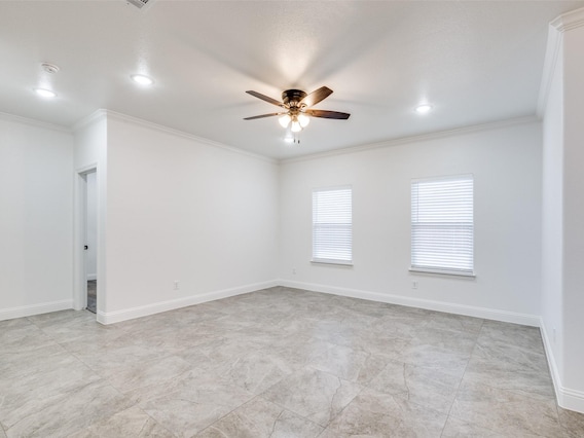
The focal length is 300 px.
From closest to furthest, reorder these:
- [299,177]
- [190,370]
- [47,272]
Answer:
[190,370]
[47,272]
[299,177]

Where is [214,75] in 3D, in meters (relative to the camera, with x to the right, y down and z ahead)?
(-0.76, -1.41, 3.00)

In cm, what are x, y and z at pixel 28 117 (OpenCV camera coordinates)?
(-372, -143, 443)

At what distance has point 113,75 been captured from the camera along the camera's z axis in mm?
3082

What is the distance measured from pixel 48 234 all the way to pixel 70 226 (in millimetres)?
290

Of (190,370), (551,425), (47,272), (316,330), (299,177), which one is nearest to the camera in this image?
(551,425)

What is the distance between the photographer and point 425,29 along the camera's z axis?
224 cm

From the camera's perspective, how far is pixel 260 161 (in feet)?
20.8

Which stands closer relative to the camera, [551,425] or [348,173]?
[551,425]

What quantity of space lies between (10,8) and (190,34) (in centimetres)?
117

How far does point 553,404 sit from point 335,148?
15.1 feet

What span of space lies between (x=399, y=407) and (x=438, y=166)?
365cm

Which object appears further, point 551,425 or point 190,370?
point 190,370

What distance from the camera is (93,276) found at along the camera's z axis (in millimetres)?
7547

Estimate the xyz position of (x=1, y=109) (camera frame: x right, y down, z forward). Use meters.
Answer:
(-3.82, -1.44, 4.14)

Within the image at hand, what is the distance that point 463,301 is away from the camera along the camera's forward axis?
4384mm

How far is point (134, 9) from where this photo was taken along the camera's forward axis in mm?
2140

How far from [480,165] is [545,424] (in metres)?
3.33

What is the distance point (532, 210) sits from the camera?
386 cm

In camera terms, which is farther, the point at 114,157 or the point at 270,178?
the point at 270,178

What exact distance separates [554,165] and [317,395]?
2804mm

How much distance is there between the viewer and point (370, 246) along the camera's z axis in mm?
5343

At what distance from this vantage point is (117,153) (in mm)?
4214
